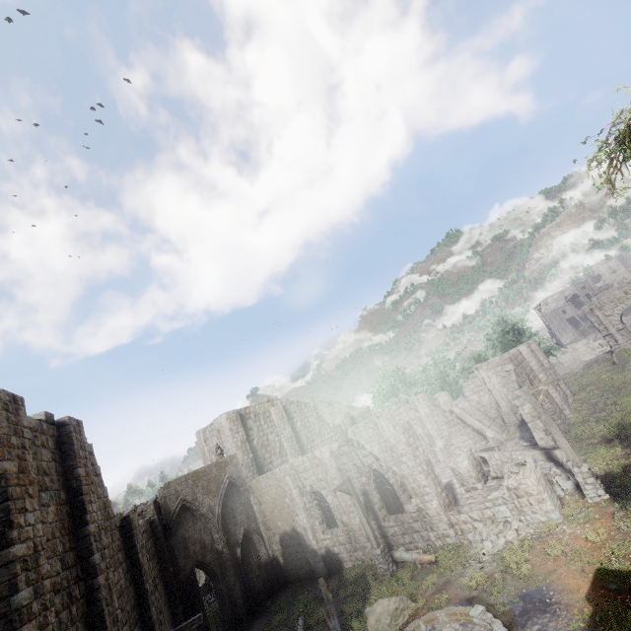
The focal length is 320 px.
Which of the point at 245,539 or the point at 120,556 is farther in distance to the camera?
the point at 245,539

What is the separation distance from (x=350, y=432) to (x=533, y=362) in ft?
65.8

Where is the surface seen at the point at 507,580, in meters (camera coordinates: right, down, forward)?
(6.64, 9.17, 10.93)

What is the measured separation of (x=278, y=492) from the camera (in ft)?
77.3

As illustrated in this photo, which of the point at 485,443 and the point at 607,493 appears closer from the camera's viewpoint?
the point at 607,493

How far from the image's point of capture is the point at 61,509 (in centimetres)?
1055

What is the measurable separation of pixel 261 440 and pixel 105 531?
16205mm

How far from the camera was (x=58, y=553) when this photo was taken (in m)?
9.63

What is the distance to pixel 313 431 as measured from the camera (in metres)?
33.2

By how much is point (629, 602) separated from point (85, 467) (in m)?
17.6

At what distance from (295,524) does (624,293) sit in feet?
137

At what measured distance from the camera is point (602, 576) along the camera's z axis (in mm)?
9172

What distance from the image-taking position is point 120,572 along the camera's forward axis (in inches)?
526

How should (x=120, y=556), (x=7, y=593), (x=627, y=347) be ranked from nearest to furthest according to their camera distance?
(x=7, y=593) < (x=120, y=556) < (x=627, y=347)

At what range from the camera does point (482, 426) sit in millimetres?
27125

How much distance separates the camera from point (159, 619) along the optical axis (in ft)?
48.2

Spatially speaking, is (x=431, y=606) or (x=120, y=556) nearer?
(x=431, y=606)

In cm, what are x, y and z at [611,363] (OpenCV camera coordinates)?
(3096, 500, 3297)

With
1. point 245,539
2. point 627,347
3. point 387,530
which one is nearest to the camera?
point 387,530

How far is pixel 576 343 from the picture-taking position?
207 feet

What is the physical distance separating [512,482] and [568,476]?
11.8 ft

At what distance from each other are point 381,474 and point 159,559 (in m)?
14.6

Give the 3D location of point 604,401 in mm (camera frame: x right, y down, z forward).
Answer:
(21110, 6293, 23016)
